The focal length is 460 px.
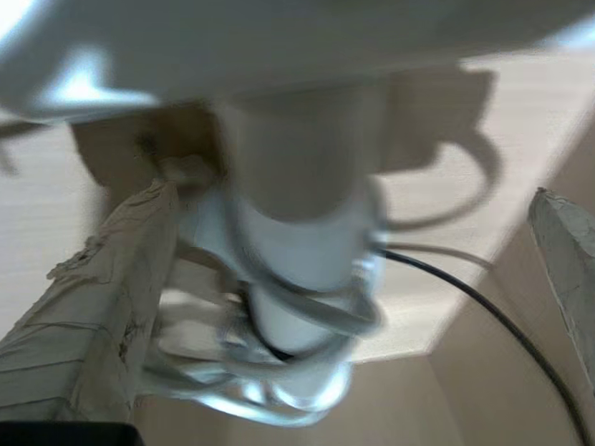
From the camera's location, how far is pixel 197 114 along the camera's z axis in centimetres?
14.8

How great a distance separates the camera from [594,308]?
0.294ft

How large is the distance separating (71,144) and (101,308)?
0.080m

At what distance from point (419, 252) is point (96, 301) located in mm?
168

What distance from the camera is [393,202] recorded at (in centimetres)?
19.5

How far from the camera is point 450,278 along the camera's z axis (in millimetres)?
237

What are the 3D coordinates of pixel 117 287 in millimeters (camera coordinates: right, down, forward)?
(-34, 12, 89)

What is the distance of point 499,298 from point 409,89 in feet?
0.434

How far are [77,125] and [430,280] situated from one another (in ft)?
0.591

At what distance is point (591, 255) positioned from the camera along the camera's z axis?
93mm

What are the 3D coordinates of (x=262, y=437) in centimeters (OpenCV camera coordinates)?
(-2.0, 12.4, 26.5)

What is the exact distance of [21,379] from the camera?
7.2cm

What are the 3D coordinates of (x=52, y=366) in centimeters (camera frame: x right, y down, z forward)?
(-3.9, 2.3, 7.4)

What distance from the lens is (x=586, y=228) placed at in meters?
0.100

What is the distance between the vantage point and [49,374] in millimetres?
73

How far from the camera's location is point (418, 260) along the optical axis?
0.748 ft

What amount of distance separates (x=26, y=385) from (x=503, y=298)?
0.217 metres
